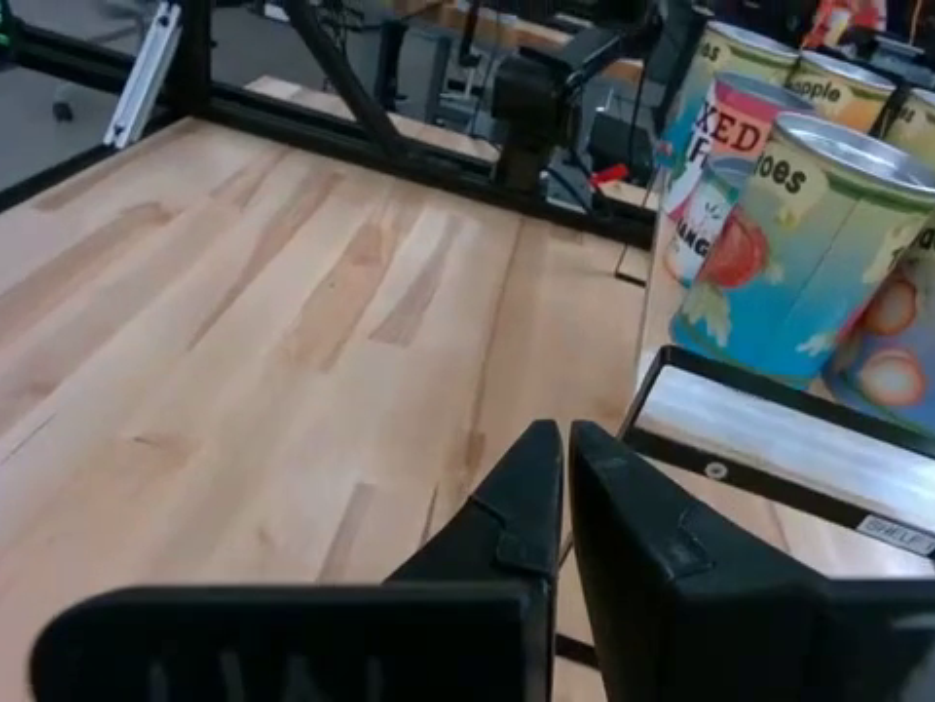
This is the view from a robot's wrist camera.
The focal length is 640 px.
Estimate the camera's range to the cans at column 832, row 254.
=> 8.7 in
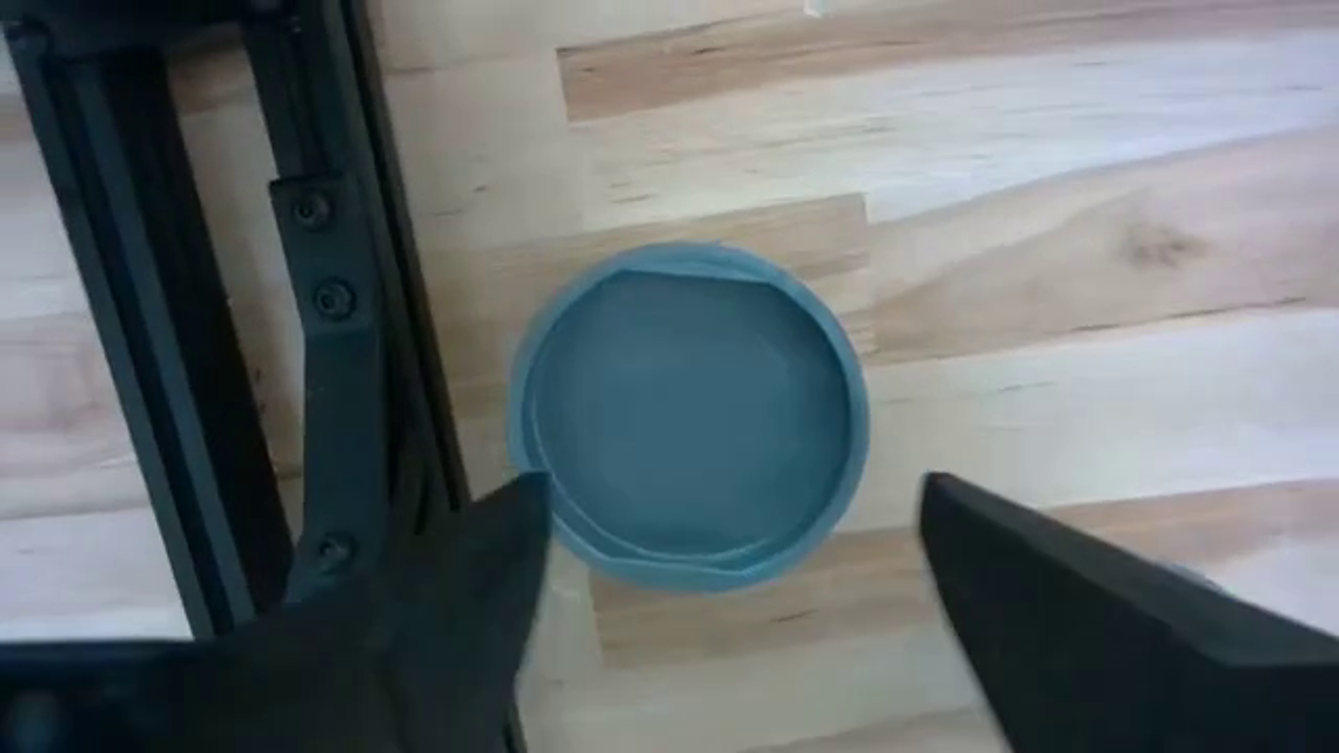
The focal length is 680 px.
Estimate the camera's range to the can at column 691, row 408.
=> 5.0 in
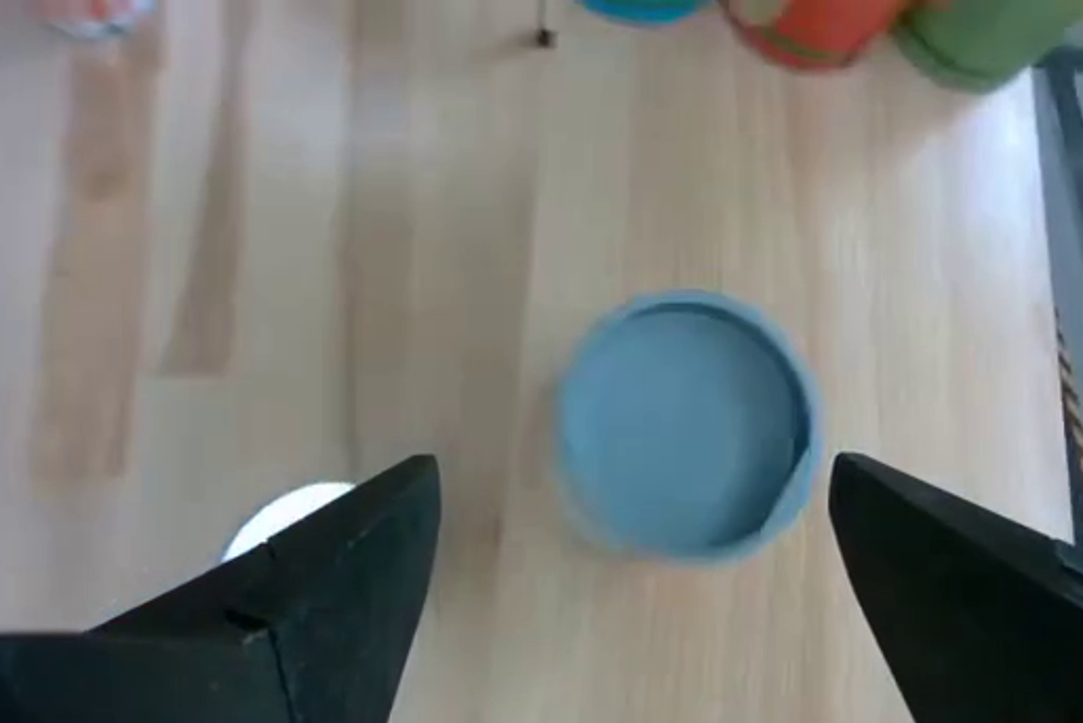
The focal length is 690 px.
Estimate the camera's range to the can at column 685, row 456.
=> 6.4 in
